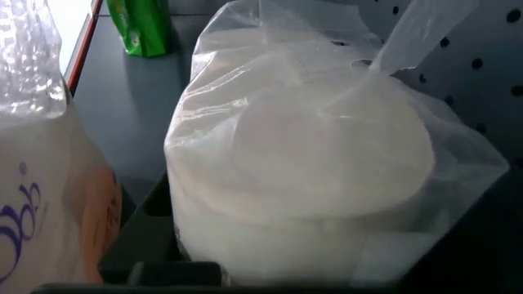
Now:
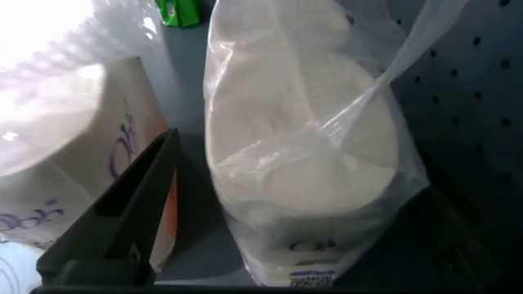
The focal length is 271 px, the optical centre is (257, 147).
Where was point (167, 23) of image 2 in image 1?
[130, 52]
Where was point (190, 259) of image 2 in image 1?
out of view
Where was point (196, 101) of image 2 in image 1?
[154, 140]
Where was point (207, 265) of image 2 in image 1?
out of view
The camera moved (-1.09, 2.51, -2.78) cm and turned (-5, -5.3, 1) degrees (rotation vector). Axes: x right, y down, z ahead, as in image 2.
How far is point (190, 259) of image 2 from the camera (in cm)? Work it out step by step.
In image 1: out of view, so can't triangulate
Depth: about 21.5 cm
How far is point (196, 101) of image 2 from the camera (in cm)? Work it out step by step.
In image 1: (154, 140)
Lens distortion: small
With the camera's turn undone = (154, 140) rotated by (5, 5.3, -1) degrees = (181, 118)
Shift in y = 118 - 101 = 17 px
Pixels from centre = 118 - 147 = -29 px
Depth = (focal length * move down - pixels from centre * move ahead) / shift = (271 * 2.51 - (-29) * (-2.78)) / 17 = (680.21 - 80.62) / 17 = 599.59 / 17 = 35.3 cm
